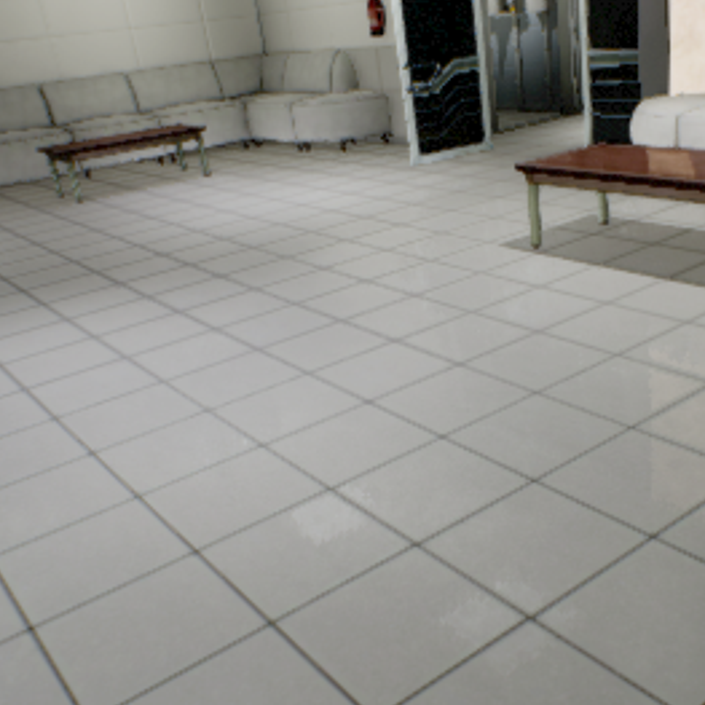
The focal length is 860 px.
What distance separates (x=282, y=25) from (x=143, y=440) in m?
9.70

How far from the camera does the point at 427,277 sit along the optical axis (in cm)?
522

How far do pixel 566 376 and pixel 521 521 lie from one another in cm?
111

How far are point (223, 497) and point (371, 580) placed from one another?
801 millimetres

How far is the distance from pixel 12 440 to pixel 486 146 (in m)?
6.72

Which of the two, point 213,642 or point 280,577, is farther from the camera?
point 280,577

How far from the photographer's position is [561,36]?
10.8 m

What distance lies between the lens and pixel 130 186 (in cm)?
1013

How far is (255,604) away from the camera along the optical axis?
2.46 m

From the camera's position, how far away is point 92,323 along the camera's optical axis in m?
5.31

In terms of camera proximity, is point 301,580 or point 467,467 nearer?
point 301,580

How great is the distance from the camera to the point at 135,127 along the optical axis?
36.3 ft

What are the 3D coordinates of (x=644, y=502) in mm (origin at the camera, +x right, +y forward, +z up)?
(929, 2590, -477)

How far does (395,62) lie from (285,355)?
22.5 feet

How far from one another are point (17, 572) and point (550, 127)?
9024 mm

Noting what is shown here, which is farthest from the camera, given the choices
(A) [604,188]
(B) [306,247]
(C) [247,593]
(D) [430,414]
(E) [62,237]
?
(E) [62,237]

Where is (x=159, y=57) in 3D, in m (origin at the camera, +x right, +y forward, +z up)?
(-2.44, 11.93, 3.85)

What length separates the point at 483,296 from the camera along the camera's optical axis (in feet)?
15.5

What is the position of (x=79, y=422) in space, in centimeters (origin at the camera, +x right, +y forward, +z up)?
(-116, 392, -32)

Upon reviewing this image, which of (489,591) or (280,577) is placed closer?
(489,591)

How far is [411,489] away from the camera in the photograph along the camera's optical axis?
9.55 ft

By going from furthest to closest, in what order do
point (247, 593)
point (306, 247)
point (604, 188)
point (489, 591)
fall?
point (306, 247) → point (604, 188) → point (247, 593) → point (489, 591)

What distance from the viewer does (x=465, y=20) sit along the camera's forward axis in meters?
8.84
